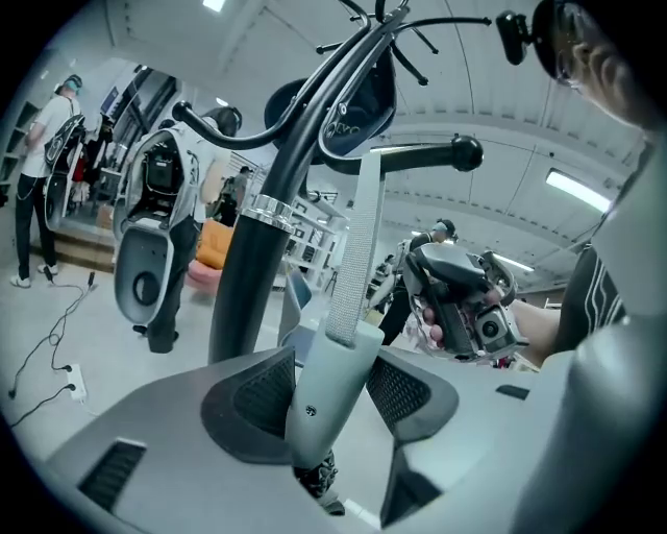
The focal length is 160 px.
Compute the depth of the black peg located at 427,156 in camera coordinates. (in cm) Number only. 7.1
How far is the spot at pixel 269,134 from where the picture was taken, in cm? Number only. 11.3
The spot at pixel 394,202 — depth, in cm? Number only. 332.9
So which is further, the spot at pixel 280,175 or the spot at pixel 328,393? spot at pixel 280,175
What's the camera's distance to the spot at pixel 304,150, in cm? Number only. 11.6
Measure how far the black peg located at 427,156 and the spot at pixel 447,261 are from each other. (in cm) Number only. 8.7
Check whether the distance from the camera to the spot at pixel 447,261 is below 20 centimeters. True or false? true
